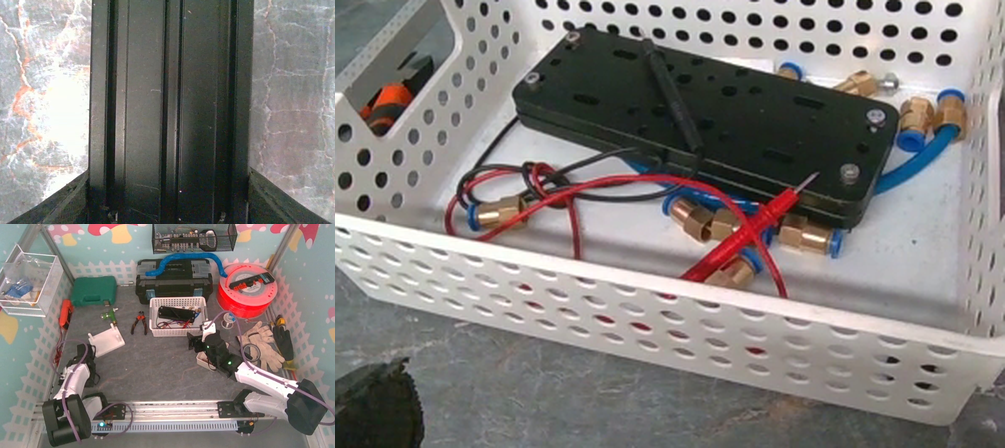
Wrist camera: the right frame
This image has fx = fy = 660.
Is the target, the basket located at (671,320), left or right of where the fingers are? Left.
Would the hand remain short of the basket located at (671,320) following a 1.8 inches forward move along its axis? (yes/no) Yes.
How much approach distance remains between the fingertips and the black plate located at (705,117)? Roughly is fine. 9 inches.
